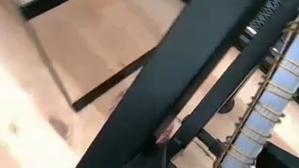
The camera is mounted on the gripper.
the spiral notebook at (267, 113) L/R = right
the spiral notebook at (267, 113) up/down offset (gripper frame) = 2.5 centimetres up
